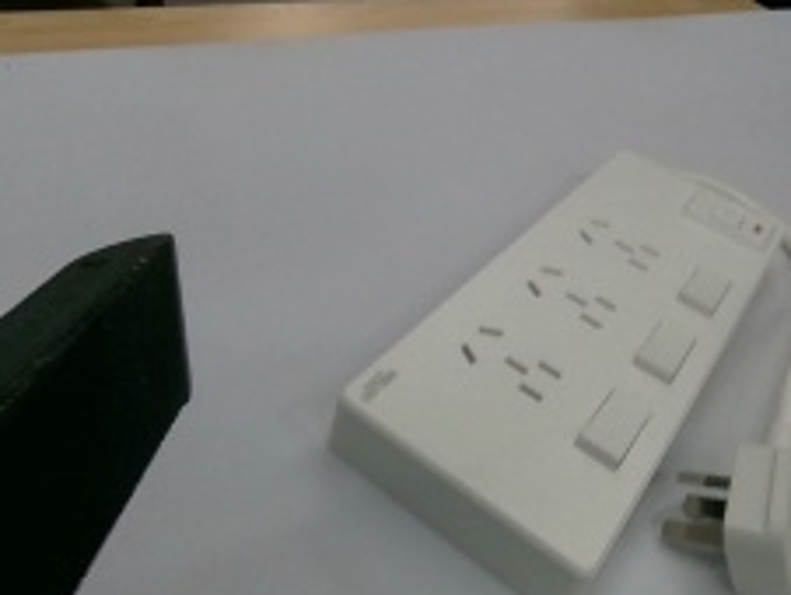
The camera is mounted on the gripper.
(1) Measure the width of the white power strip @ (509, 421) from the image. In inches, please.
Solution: 3.3 in
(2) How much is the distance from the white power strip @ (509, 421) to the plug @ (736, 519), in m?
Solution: 0.067 m
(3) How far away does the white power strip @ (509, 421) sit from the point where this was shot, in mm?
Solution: 225 mm
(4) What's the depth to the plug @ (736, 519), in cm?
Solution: 20.7 cm
